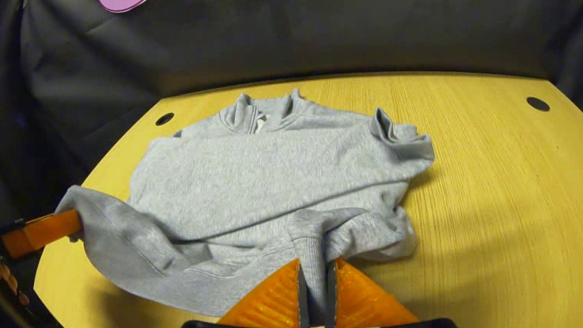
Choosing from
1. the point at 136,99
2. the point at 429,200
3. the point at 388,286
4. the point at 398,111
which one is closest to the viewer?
the point at 388,286

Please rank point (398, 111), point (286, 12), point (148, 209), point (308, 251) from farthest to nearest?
point (286, 12), point (398, 111), point (148, 209), point (308, 251)

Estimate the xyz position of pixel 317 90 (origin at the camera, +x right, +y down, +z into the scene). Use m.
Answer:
(0.048, -0.160, 0.460)

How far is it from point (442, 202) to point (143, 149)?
540mm

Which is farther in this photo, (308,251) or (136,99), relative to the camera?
(136,99)

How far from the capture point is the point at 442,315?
0.143 metres

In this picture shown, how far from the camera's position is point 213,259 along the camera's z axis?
222mm

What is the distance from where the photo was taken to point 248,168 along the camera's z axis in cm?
30.0

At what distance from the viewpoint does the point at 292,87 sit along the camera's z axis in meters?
0.494

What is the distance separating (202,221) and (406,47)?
0.486 metres

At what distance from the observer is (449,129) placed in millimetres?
301

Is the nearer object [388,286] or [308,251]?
[308,251]

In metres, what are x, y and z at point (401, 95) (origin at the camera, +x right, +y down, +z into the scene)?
(0.191, -0.136, 0.388)

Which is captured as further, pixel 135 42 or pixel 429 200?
pixel 135 42

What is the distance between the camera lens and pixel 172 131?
1.585 feet

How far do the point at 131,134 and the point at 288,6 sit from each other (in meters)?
0.499

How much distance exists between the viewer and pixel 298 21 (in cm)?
41.9

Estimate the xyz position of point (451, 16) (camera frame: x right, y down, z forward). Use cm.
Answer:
(29.9, -32.4, 32.2)

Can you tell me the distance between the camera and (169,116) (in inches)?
21.39

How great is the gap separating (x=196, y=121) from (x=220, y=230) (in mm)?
335

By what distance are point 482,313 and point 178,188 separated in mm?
369

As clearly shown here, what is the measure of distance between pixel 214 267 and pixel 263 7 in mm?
505

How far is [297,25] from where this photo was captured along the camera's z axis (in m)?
0.426
